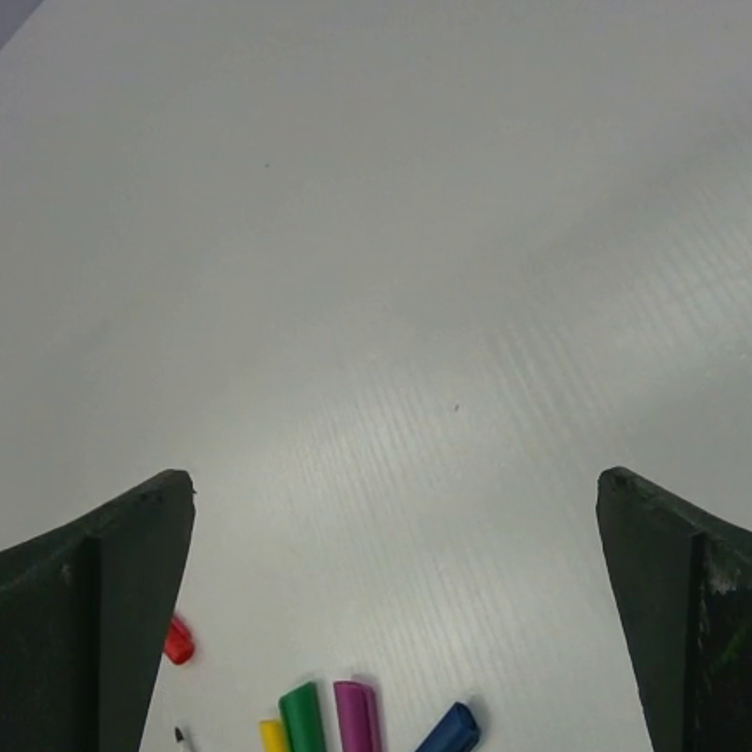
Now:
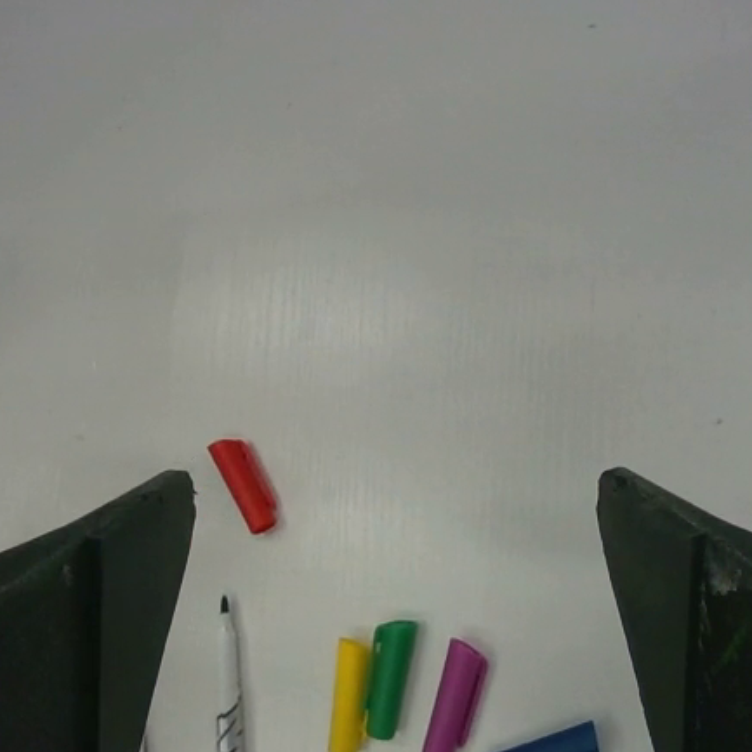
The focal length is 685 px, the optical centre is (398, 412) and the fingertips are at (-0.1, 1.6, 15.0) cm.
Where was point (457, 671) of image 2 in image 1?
[347, 705]
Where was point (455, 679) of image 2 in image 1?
[347, 715]
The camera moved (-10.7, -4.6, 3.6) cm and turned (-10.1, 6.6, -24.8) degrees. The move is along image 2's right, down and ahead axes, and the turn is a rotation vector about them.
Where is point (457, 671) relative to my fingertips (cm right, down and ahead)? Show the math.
In image 1: (347, 705)
Lens distortion: small
With the camera's turn undone = (347, 705) rotated by (10.1, -6.6, 24.8) degrees = (183, 517)
Shift in x = 183 − 457 = -274 px
Pixels from centre = 183 − 398 = -215 px
Depth = (focal length × move right − pixels from centre × move ahead) / shift = (685 × (-10.7) − (-215) × 3.6) / (-274) = (-7329.5 − (-774)) / (-274) = -6555.5 / (-274) = 23.9 cm
Right of the camera = (x − centre x) × depth / focal length = (457 − 398) × 23.9 / 685 = 2.1 cm
Down from the camera = (y − centre y) × depth / focal length = (671 − 412) × 23.9 / 685 = 9.0 cm
Offset = (right, down, depth) − fingertips = (2.1, 9.0, 23.9) − (-0.1, 1.6, 15.0) = (2.2, 7.4, 8.9) cm
Is that point where the fingertips would close? no
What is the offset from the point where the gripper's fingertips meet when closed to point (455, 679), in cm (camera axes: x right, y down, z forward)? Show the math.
In image 1: (347, 715)
Lens distortion: small
With the camera's turn undone = (347, 715) rotated by (10.1, -6.6, 24.8) degrees = (179, 525)
Shift in x = 179 − 455 = -276 px
Pixels from centre = 179 − 398 = -219 px
Depth = (focal length × move right − pixels from centre × move ahead) / shift = (685 × (-10.7) − (-219) × 3.6) / (-276) = (-7329.5 − (-788.4)) / (-276) = -6541.1 / (-276) = 23.7 cm
Right of the camera = (x − centre x) × depth / focal length = (455 − 398) × 23.7 / 685 = 2.0 cm
Down from the camera = (y − centre y) × depth / focal length = (679 − 412) × 23.7 / 685 = 9.2 cm
Offset = (right, down, depth) − fingertips = (2.0, 9.2, 23.7) − (-0.1, 1.6, 15.0) = (2.1, 7.6, 8.7) cm
Is that point where the fingertips would close? no
